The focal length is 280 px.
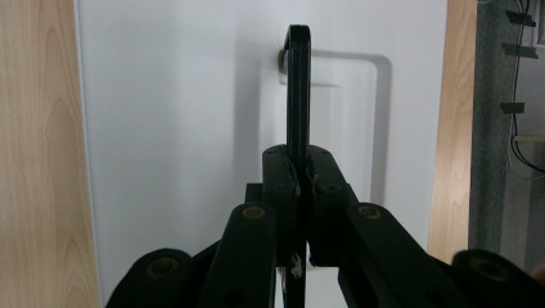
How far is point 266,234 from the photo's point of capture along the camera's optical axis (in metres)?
0.063

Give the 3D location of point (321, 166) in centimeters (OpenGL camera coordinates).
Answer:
(1.6, -0.4, -9.1)

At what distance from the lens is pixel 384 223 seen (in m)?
0.067

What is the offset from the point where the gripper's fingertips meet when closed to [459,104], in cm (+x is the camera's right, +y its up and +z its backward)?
(23.4, 7.0, -24.6)

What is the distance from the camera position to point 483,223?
1.224 m

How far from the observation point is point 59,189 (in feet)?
0.814

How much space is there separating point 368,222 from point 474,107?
1.379 metres

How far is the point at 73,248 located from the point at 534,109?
1.713m

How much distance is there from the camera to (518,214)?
4.201 feet

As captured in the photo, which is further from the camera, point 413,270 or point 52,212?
point 52,212

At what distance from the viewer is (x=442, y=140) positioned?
356 millimetres

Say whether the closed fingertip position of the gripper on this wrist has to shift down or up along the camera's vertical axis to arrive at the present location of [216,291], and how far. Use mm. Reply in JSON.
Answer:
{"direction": "down", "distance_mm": 18}

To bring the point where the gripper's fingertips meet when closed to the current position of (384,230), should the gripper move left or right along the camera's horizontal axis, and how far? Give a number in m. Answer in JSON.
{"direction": "right", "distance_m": 0.018}

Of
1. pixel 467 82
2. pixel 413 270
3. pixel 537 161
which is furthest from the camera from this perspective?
pixel 537 161

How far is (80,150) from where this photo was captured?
0.250 meters

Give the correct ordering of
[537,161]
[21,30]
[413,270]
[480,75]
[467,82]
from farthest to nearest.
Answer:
[537,161], [480,75], [467,82], [21,30], [413,270]

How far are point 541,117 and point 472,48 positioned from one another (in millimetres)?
1335

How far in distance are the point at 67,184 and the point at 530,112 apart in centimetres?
168.6

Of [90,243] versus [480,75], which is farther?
[480,75]

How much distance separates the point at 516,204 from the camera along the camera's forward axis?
49.97 inches

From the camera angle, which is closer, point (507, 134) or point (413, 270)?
point (413, 270)

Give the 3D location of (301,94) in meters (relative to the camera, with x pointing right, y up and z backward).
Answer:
(0.010, 0.019, -0.091)

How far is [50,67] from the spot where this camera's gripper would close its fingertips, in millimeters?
250

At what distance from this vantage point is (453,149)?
362mm

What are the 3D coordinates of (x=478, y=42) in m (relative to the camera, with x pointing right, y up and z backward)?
(0.842, 0.452, -1.128)

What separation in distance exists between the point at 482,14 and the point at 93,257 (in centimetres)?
148.3

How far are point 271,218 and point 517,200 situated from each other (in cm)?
165.6
